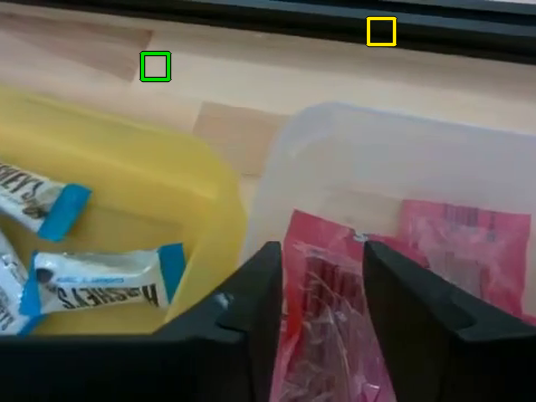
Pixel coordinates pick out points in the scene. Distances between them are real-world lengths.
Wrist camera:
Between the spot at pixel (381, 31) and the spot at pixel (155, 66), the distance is 14.0 centimeters.
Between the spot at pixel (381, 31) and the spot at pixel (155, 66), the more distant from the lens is the spot at pixel (155, 66).
